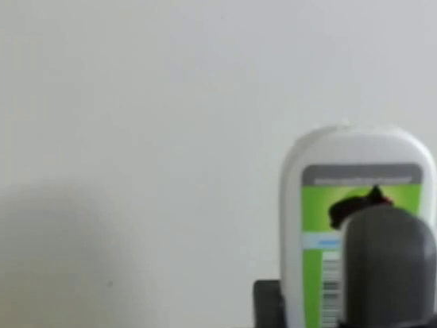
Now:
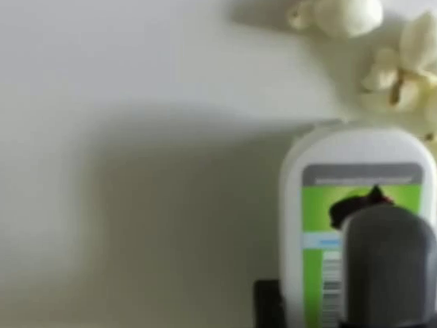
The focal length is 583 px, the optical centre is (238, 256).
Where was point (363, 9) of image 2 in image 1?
out of view
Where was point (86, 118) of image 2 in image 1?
hidden
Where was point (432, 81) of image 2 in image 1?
out of view
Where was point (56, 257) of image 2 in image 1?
out of view
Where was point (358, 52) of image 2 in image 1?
out of view
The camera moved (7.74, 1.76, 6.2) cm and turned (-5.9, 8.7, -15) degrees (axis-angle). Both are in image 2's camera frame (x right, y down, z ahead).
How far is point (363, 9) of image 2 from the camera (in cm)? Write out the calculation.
Same point in image 1: out of view, so can't triangulate
Depth ≈ 14.4 cm
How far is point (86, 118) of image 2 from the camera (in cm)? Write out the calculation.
Same point in image 1: hidden, so can't triangulate
Depth ≈ 16.2 cm
